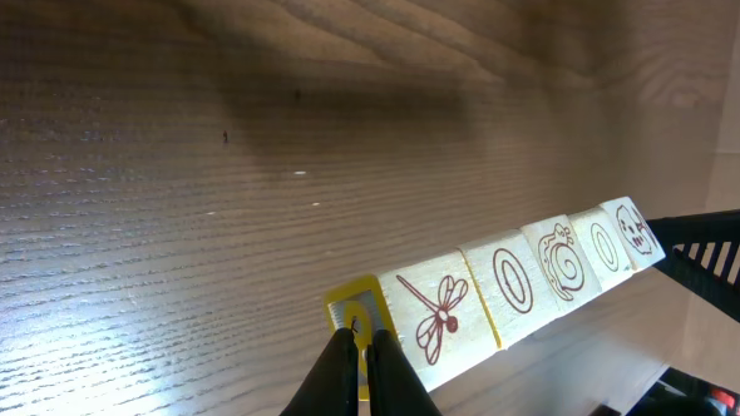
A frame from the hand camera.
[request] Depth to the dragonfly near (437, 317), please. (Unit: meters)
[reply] 0.102 m
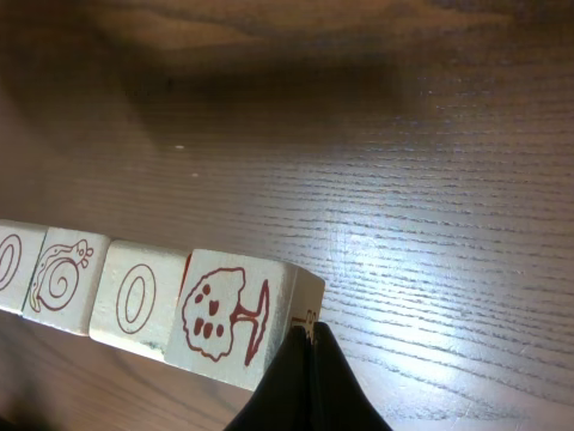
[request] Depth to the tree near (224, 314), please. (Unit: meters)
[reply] 0.095 m
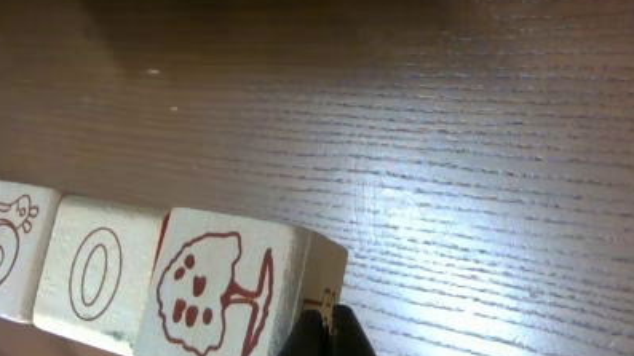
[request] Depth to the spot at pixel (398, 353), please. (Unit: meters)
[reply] 0.219 m
